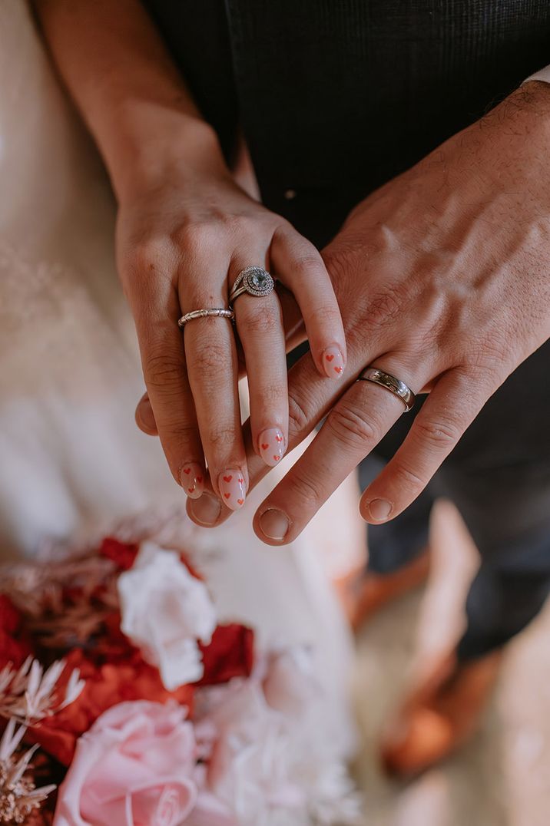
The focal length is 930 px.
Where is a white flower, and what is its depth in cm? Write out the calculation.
Pixel: (166, 615)
Endpoints: (147, 542), (186, 682)
Apparent size = √((186 - 147)² + (682 - 542)²) = 145 px
Physical size ≈ 5.7 cm
Depth = focal length × physical size / apparent size = 930 × 5.7 / 145 = 36.6 cm
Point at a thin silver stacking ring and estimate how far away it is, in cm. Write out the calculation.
Pixel: (206, 315)
Endpoints: (178, 319), (233, 312)
Apparent size = √((233 - 178)² + (319 - 312)²) = 55 px
Physical size ≈ 2.0 cm
Depth = focal length × physical size / apparent size = 930 × 2.0 / 55 = 33.8 cm
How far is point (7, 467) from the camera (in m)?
0.408
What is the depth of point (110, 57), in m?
0.414
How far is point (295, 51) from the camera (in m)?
0.389
